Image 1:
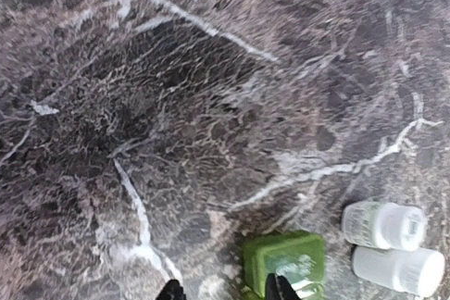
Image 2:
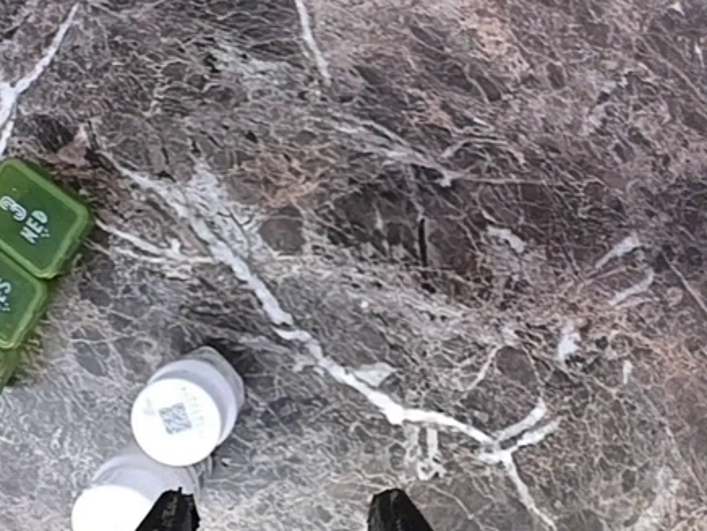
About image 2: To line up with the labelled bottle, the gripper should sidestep left.
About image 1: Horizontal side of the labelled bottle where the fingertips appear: left
